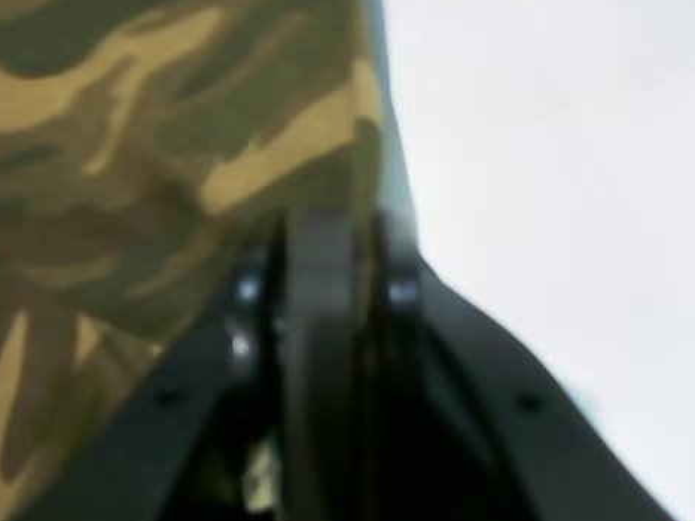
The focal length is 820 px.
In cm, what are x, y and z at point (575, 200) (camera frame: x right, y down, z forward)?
(5.0, -1.3, 18.3)

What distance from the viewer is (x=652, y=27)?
0.18m

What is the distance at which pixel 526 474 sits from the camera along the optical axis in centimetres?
7.0

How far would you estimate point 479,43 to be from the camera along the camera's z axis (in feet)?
0.61

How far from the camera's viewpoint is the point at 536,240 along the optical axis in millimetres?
184

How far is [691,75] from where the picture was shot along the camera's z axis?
0.18 meters

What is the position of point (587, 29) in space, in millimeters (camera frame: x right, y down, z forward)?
(52, -49, 182)

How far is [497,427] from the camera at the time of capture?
7.7 centimetres

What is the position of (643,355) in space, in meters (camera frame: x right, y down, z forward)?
(0.066, 0.021, 0.181)

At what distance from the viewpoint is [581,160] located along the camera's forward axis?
0.600ft

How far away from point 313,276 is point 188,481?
3.2 cm

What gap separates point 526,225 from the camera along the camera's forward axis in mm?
184

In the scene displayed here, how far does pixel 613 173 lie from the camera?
182 mm

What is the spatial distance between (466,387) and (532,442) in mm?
11
